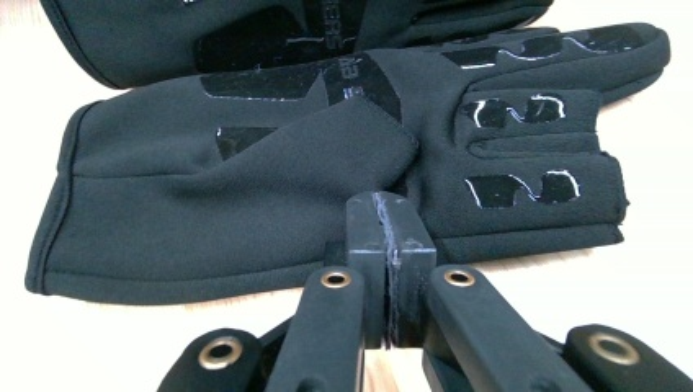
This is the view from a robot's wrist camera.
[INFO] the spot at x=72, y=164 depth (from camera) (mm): 160
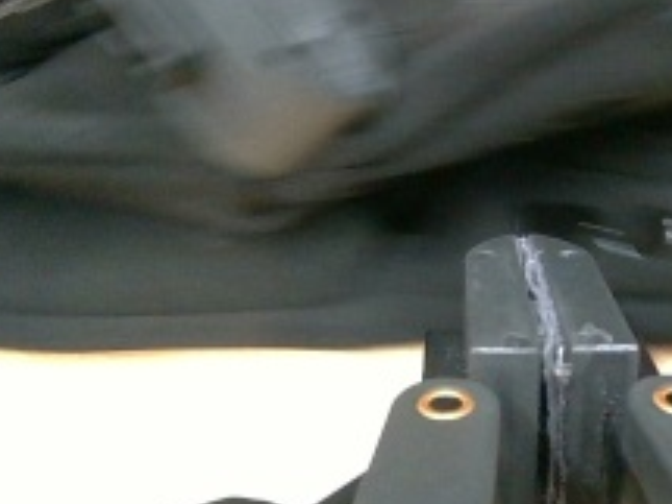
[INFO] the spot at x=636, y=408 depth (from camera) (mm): 62
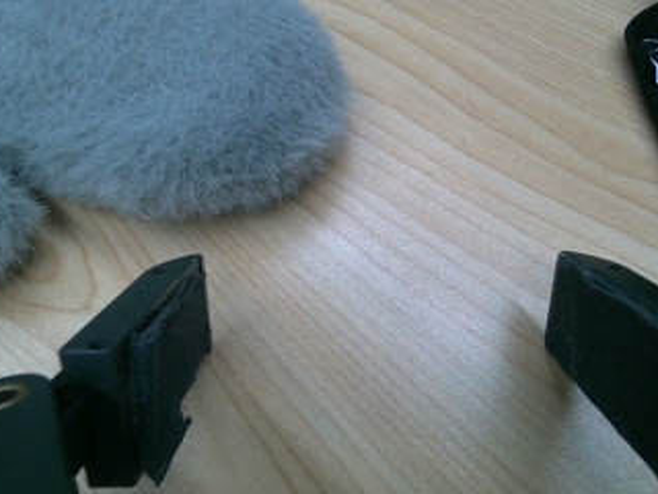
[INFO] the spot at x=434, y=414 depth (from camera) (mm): 96
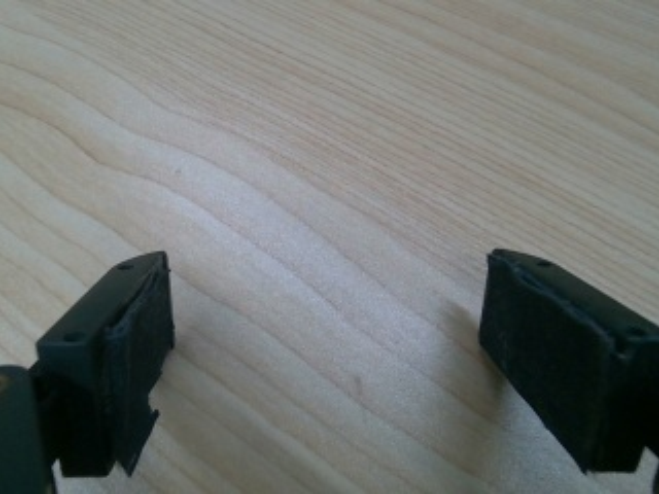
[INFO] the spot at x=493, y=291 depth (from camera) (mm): 88
